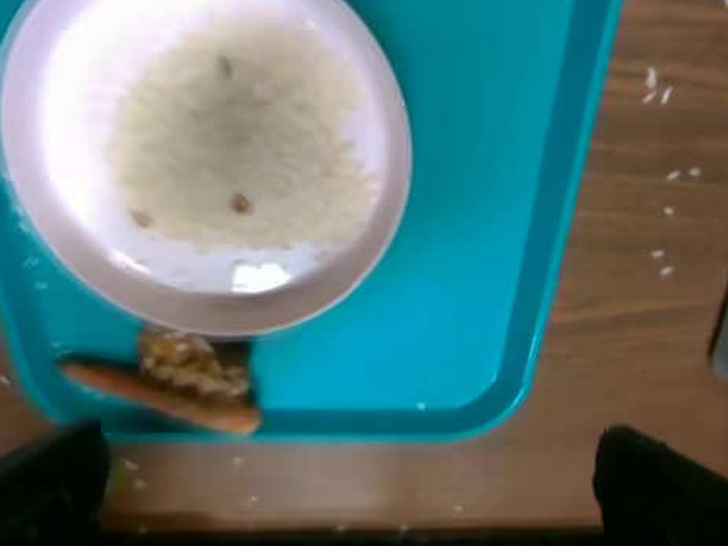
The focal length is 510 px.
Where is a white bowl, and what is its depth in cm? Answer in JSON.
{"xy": [95, 25], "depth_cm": 22.1}
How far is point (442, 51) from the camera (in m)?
0.24
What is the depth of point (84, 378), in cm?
30.2
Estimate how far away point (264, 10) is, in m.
0.22
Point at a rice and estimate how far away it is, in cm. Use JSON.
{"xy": [242, 175], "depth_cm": 24.9}
